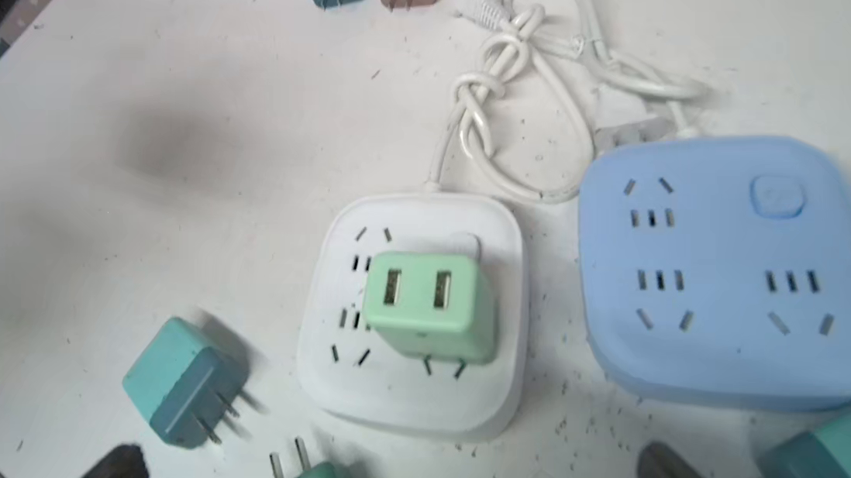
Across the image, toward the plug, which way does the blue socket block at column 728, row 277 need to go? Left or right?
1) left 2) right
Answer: 1
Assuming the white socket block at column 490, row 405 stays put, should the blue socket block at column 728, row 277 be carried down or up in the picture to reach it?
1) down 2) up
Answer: 1
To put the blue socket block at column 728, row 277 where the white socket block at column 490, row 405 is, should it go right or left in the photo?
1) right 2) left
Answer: 2
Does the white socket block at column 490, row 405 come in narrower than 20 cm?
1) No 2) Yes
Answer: 2
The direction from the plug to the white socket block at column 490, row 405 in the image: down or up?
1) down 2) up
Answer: 1
